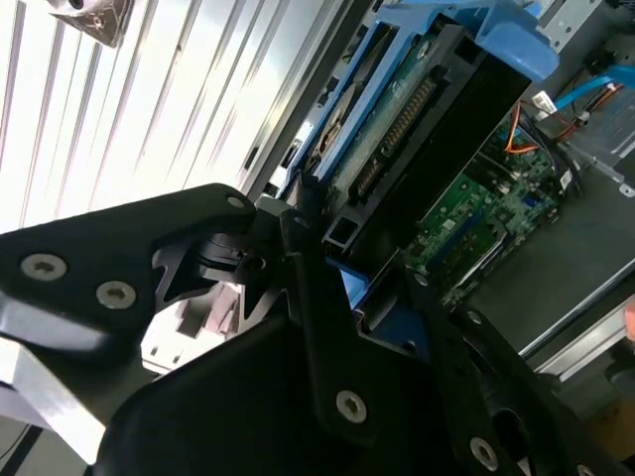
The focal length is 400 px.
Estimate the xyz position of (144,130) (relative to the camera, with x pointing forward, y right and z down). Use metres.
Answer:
(0.476, -0.208, -0.129)

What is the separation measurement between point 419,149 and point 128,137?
46.0 centimetres

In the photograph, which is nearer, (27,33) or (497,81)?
(497,81)

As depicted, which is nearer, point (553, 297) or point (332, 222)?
point (332, 222)

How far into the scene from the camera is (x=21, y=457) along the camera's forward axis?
4.257ft

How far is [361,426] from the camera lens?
6.2 cm

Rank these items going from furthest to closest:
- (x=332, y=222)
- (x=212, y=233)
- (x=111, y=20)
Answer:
(x=111, y=20) → (x=332, y=222) → (x=212, y=233)

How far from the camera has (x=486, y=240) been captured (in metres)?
0.462

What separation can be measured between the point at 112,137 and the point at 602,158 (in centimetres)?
52.5

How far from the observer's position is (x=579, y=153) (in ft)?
1.239

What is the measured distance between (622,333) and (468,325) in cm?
69.8

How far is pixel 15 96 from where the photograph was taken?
45.9 cm

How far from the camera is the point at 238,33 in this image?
42.0cm

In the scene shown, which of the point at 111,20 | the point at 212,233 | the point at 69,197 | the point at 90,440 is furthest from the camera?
the point at 69,197

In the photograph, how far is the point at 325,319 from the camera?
0.081 meters

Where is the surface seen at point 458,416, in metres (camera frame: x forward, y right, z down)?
(0.074, 0.027, 0.034)

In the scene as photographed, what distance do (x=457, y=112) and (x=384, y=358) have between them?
0.226ft

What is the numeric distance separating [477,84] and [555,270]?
418mm

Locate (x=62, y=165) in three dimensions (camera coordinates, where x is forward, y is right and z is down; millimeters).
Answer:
(502, -326, -92)

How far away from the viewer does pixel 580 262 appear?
41.5 centimetres

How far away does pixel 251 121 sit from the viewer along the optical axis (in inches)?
18.45

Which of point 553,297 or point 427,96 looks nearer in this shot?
point 427,96

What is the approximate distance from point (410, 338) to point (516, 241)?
48.4 centimetres
